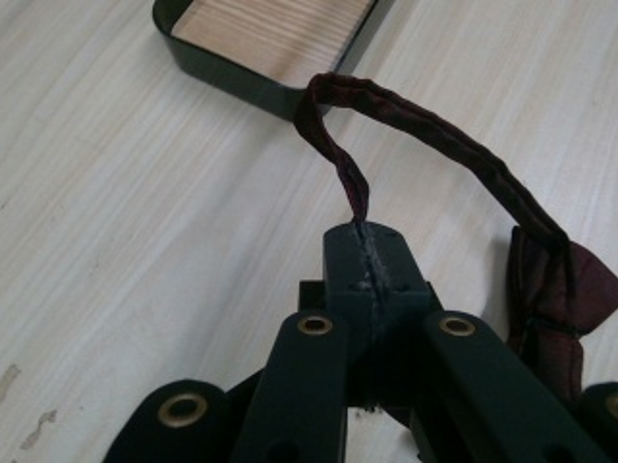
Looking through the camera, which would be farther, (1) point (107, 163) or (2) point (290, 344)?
(1) point (107, 163)

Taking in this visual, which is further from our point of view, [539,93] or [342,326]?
[539,93]

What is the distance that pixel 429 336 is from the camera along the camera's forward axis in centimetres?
7.3

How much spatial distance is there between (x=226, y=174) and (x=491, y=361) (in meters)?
0.172

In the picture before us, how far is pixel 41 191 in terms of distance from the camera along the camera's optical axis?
0.696ft

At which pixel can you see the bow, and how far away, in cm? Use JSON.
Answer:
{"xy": [555, 298], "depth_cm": 18.2}

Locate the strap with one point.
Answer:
[416,124]

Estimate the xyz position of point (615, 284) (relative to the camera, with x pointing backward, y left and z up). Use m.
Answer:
(-0.188, -0.142, -0.025)

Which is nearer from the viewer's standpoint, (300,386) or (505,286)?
(300,386)

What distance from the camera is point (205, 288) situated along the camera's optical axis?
19.8 cm

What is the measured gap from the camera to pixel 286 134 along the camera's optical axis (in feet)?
0.722

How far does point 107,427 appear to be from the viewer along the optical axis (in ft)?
0.595

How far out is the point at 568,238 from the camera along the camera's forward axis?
19.0 cm

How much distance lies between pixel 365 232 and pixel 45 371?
0.524 feet

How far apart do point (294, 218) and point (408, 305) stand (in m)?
0.127

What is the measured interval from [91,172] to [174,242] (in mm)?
58

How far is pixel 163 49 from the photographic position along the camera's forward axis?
9.29 inches

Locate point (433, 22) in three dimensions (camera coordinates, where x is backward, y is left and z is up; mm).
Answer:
(-240, -72, 122)

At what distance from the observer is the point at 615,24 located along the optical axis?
0.240 metres
